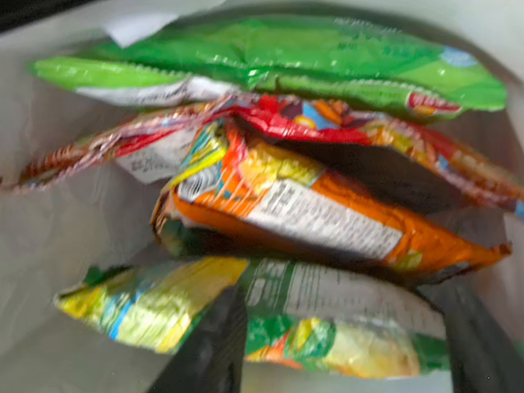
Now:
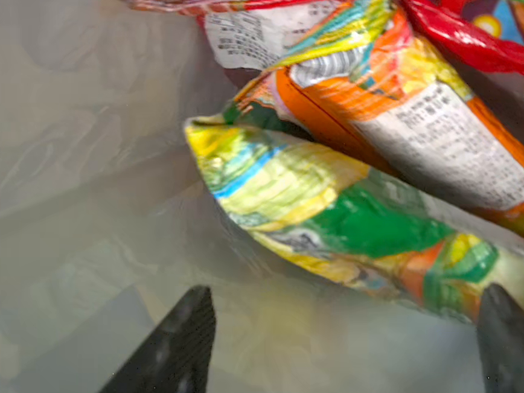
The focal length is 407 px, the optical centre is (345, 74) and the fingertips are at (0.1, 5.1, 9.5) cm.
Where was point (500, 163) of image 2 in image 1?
[359, 225]
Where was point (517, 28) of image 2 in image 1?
[325, 119]
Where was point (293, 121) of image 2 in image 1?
[199, 226]
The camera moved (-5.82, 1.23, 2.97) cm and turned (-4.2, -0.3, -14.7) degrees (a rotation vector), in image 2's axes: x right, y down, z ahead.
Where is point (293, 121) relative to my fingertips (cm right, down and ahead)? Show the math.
Match in image 1: (199, 226)
Lens distortion: small
With the camera's turn undone = (199, 226) rotated by (4.2, 0.3, 14.7) degrees = (175, 153)
Shift in x = 175 − 293 = -118 px
Pixels from centre = 175 − 345 = -170 px
Depth = (focal length × move right − pixels from centre × move ahead) ÷ shift = (407 × (-5.82) − (-170) × 2.97) ÷ (-118) = (-2368.74 − (-504.9)) ÷ (-118) = -1863.84 ÷ (-118) = 15.8 cm
Right of the camera = (x − centre x) × depth ÷ focal length = (293 − 345) × 15.8 ÷ 407 = -2.0 cm
Down from the camera = (y − centre y) × depth ÷ focal length = (121 − 74) × 15.8 ÷ 407 = 1.8 cm
Offset = (right, down, depth) − fingertips = (-2.0, 1.8, 15.8) − (0.1, 5.1, 9.5) = (-2.1, -3.3, 6.3) cm
If I closed now, would that point be between the fingertips? no
